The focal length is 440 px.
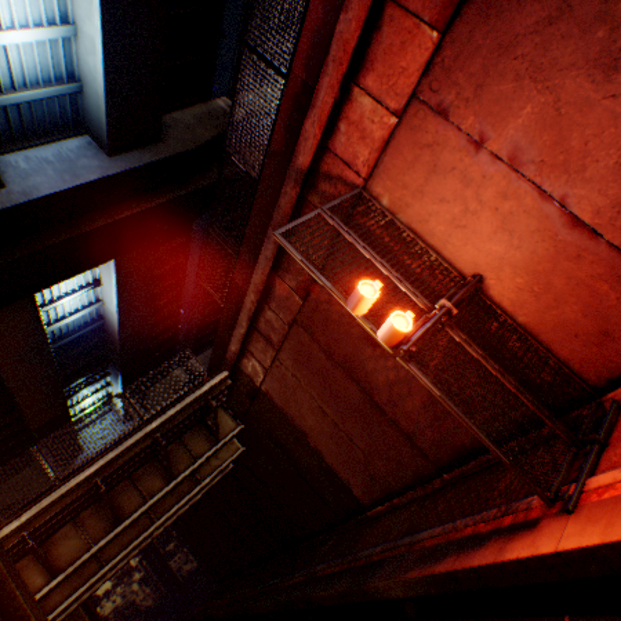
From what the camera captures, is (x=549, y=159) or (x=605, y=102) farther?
(x=549, y=159)

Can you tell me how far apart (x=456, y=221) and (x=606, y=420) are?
3.31 meters

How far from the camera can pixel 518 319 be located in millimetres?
6740

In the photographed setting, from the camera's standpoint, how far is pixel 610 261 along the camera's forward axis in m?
5.51

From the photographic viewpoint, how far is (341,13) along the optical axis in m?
5.97

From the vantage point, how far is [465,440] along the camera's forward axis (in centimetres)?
883

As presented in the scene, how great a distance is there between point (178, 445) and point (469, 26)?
14073 mm

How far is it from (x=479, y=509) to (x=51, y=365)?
69.0 feet

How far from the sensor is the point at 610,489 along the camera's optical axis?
4802 mm

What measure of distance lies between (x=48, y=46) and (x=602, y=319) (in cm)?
1498

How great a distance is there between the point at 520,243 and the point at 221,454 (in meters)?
13.7

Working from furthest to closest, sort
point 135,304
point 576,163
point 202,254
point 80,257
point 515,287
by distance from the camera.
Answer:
point 202,254 > point 135,304 > point 80,257 > point 515,287 > point 576,163

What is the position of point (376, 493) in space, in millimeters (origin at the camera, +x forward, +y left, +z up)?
(12208, -1751, -4881)

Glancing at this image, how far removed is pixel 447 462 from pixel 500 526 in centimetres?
345

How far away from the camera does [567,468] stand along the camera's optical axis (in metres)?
5.58

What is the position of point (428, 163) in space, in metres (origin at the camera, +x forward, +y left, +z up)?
(6.46, -1.74, 2.19)

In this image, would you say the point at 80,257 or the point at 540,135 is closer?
the point at 540,135

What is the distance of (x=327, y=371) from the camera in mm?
10973

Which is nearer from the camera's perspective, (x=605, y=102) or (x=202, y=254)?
(x=605, y=102)

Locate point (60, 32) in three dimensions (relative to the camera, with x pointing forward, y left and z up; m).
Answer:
(11.77, 6.99, 7.78)

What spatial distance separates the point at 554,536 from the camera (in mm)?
4953

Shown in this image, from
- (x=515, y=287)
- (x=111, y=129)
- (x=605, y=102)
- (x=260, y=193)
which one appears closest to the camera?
(x=605, y=102)

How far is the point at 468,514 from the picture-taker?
7371mm
